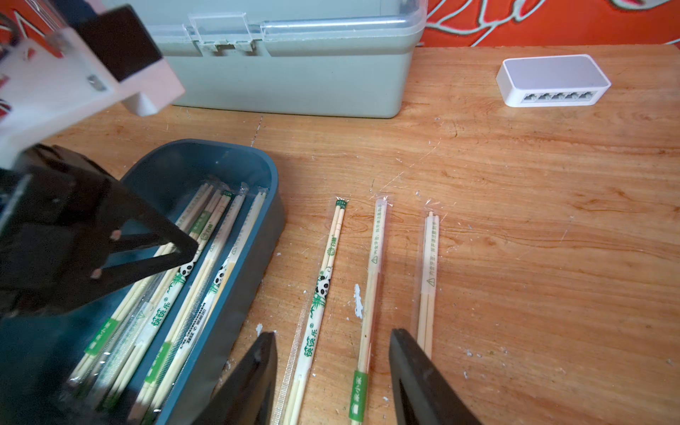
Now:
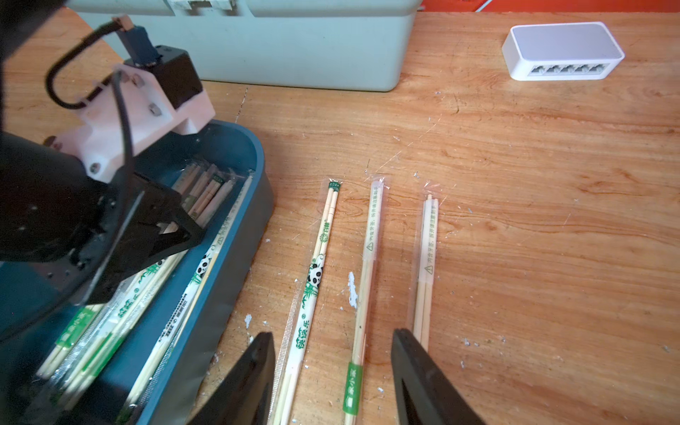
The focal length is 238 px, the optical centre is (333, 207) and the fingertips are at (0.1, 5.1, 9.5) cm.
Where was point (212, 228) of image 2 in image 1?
[229, 240]
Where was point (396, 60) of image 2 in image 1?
[397, 90]
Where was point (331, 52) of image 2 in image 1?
[338, 85]
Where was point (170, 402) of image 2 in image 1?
[185, 405]
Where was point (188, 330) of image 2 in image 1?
[205, 337]
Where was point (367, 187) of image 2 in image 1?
[371, 205]
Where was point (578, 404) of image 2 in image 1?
[582, 417]
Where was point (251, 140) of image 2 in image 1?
[266, 162]
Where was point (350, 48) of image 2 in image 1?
[355, 81]
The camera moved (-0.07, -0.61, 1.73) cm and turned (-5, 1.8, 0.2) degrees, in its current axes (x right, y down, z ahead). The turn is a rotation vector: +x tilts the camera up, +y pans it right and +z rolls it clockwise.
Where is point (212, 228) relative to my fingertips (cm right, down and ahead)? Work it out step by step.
Match in image 1: (229, 240)
Lens distortion: small
Without the rotation = (229, 240) rotated by (5, -1.8, -0.2) degrees = (221, 220)
Shift in x = 221 - 212 = 9 px, too small to triangulate
Estimated depth ≈ 24.1 cm
Right of the camera = (x - centre x) · depth / focal length = (212 - 333) · 24.1 / 238 = -12.3 cm
Down from the camera = (y - centre y) · depth / focal length = (228 - 207) · 24.1 / 238 = 2.1 cm
Offset = (right, down, depth) - fingertips = (-12.3, 2.1, 24.1) - (0.1, 5.1, 9.5) = (-12.4, -3.0, 14.6) cm
Between the fingers? no
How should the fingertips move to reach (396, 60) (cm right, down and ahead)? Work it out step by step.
Match in image 1: (397, 90)
Lens distortion: small
Without the rotation = (397, 90) rotated by (5, -1.8, -0.2) degrees = (391, 64)
Shift in x = 391 - 396 = -5 px, too small to triangulate
Estimated depth ≈ 26.0 cm
Right of the camera ≈ 7.0 cm
Down from the camera ≈ -15.0 cm
Offset = (right, down, depth) - fingertips = (7.0, -15.0, 26.0) - (0.1, 5.1, 9.5) = (6.9, -20.1, 16.5) cm
Between the fingers? no
